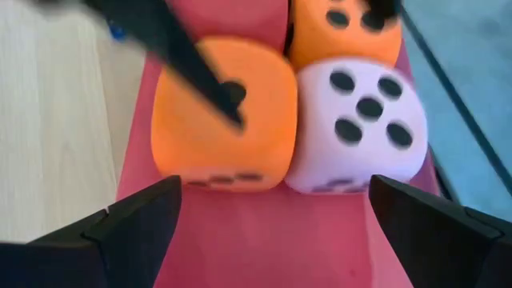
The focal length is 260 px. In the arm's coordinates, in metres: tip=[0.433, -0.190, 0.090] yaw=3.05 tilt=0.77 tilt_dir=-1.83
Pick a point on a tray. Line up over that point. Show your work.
Tray: pixel (264, 240)
Spot straight below the gripper: (248, 216)
Gap right in the image: about 0.012 m
Gap up in the image: about -0.017 m
Image right, in the arm's axes = (cos(yaw), sin(yaw)) = (cos(3.05), sin(3.05)) = (-0.996, 0.091)
Image up, in the arm's axes = (-sin(yaw), cos(yaw)) = (-0.091, -0.996)
Move = gap right * image right + gap up * image up = 0.012 * (-0.996, 0.091) + (-0.017) * (-0.091, -0.996) = (-0.010, 0.018) m
Target = tip + move = (0.433, -0.190) + (-0.010, 0.018) = (0.423, -0.172) m
Distance to move = sqrt((-0.010)^2 + 0.018^2) = 0.021 m
Lined up before moving (within 0.02 m)? 0.021 >= 0.02, so no
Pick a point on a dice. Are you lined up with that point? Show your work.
Dice: pixel (198, 138)
Spot straight below the gripper: (248, 216)
Gap right in the image: about -0.037 m
Gap up in the image: about 0.028 m
Image right, in the arm's axes = (cos(yaw), sin(yaw)) = (cos(3.05), sin(3.05)) = (-0.996, 0.091)
Image up, in the arm's axes = (-sin(yaw), cos(yaw)) = (-0.091, -0.996)
Move = gap right * image right + gap up * image up = -0.037 * (-0.996, 0.091) + 0.028 * (-0.091, -0.996) = (0.034, -0.031) m
Target = tip + move = (0.433, -0.190) + (0.034, -0.031) = (0.467, -0.221) m
Distance to move = sqrt(0.034^2 + (-0.031)^2) = 0.046 m
Lined up (within 0.02 m)? 0.046 >= 0.02, so no
